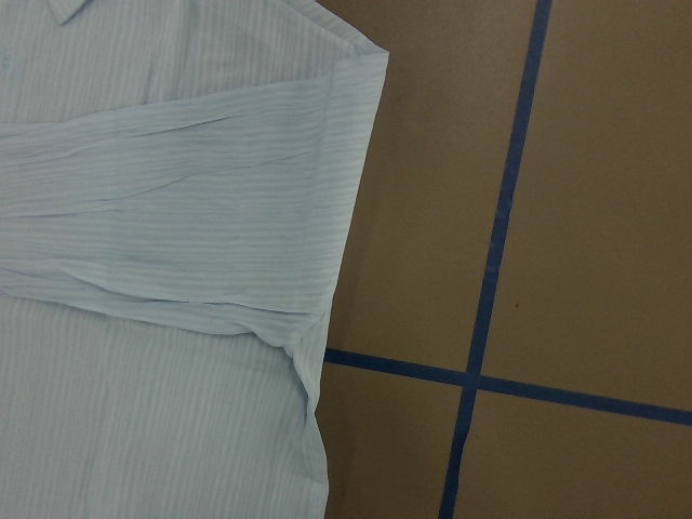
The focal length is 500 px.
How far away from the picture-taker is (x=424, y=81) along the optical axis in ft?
1.12

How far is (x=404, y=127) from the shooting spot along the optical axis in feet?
1.12

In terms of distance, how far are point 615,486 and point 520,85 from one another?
281 mm

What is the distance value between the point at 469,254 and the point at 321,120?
0.14 m

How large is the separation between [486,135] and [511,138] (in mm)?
18

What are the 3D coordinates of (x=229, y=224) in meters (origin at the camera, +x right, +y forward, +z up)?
(-0.080, 0.342, 0.023)

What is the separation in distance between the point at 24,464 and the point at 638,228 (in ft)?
1.49

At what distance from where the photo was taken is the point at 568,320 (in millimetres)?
340

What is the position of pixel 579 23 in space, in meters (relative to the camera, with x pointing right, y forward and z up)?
(0.157, 0.337, 0.159)

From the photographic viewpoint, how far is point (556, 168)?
0.34m

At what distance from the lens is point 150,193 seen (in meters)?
0.34

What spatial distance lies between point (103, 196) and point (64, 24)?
12.2cm

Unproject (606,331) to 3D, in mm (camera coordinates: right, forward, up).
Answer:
(176, 340, -50)

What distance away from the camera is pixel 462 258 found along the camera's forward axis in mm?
342

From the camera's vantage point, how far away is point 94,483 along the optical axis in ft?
1.15

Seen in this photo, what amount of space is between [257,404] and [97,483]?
0.13 m

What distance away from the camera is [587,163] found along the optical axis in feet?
1.11

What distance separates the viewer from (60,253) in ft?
1.12
